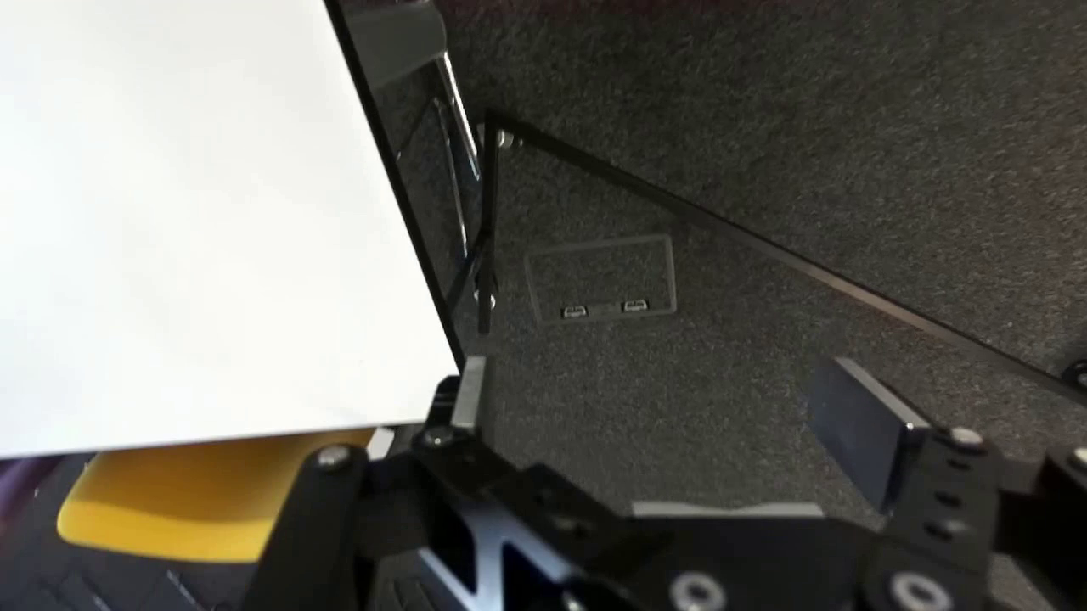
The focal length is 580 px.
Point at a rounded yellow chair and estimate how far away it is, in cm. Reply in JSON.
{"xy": [160, 510], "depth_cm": 86.3}
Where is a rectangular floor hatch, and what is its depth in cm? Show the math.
Pixel: (602, 275)
Edge pixels: (528, 289), (674, 272)
Span in pixels = √((674 - 528)² + (289 - 272)²) = 147 px
Physical span ≈ 34.8 cm
Depth = focal length × physical span / span in pixels = 580 × 34.8 / 147 = 137.3 cm
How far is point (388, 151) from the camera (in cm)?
50.8
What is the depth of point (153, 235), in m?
0.57
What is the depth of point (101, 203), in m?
0.56
